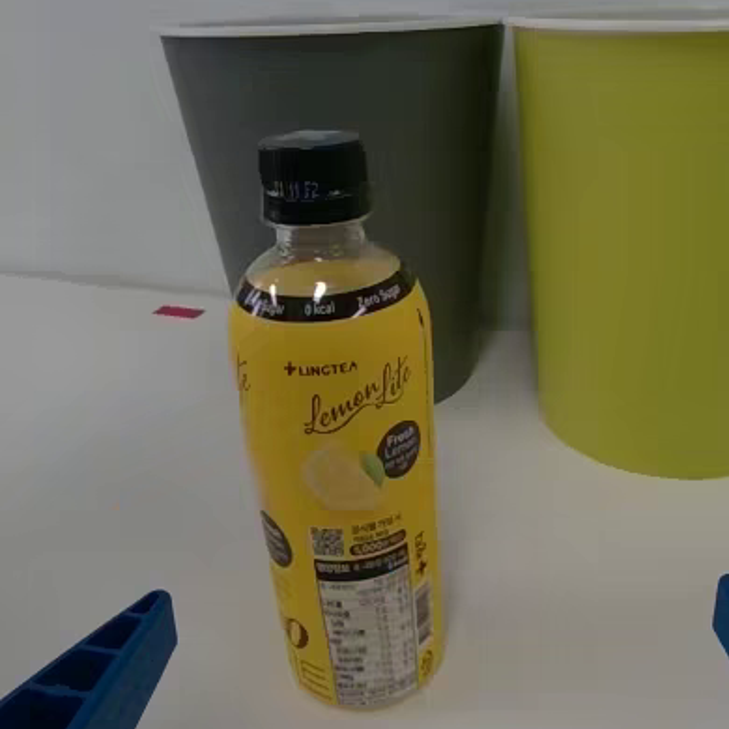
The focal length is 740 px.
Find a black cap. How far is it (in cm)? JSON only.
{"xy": [303, 176], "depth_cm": 19.6}
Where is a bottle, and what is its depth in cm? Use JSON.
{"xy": [331, 356], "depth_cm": 20.5}
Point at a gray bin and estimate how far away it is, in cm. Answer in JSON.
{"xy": [425, 111], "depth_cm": 37.3}
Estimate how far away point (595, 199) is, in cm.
34.5
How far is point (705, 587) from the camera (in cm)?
33.4
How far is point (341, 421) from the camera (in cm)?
21.5
